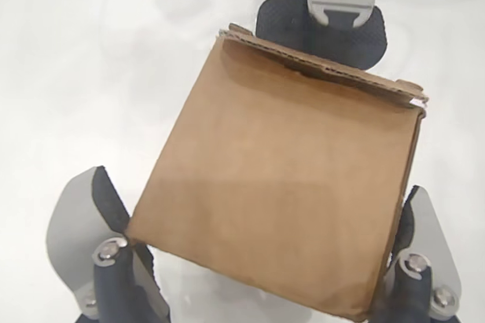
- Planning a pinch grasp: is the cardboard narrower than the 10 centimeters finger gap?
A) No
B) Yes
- B
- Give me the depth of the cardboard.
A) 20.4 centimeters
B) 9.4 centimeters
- B
